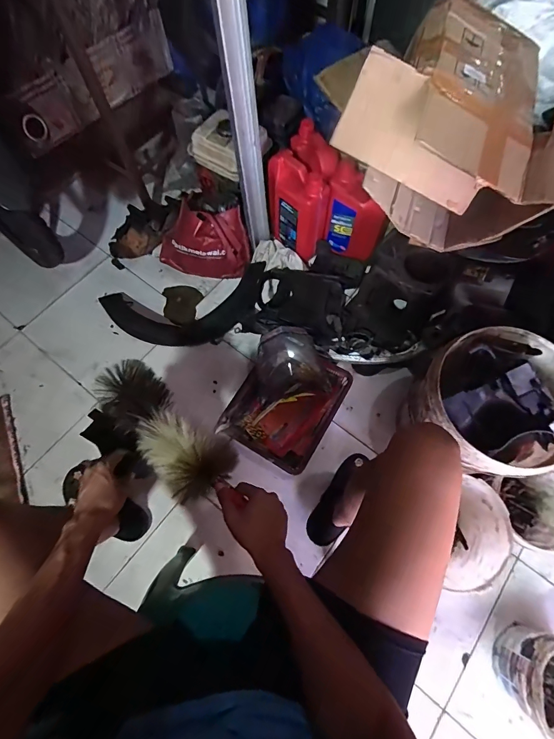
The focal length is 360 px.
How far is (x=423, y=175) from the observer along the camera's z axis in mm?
762

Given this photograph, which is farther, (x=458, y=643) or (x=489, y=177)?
(x=458, y=643)

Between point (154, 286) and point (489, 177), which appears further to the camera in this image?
point (154, 286)

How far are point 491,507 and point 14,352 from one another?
1458 millimetres

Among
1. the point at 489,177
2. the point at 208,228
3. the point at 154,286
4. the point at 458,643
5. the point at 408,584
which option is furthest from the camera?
the point at 154,286

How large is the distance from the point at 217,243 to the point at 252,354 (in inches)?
15.00

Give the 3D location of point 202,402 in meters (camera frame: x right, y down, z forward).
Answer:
(-0.239, 0.107, 1.142)

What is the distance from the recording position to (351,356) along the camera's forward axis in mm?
1096

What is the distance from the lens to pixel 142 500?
104.6cm

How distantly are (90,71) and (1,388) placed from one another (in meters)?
0.98

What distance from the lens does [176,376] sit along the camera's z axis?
1.16 metres

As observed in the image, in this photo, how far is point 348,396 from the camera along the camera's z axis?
114.5 cm

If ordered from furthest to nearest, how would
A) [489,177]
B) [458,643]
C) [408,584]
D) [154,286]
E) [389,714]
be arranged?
[154,286] > [458,643] > [489,177] > [408,584] > [389,714]

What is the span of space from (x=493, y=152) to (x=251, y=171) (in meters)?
0.70

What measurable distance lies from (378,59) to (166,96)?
119.0 centimetres

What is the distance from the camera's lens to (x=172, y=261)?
1.29 metres

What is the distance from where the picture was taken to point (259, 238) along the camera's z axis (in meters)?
1.31

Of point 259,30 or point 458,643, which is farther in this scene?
point 259,30

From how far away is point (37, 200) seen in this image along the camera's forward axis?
1417 millimetres

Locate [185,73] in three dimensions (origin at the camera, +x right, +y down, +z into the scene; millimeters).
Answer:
(-404, -1307, 1575)

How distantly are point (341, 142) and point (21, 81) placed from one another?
40.42 inches

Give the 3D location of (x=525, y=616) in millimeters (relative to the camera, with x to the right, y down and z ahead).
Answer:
(649, 646, 932)

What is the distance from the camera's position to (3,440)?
110.2 centimetres
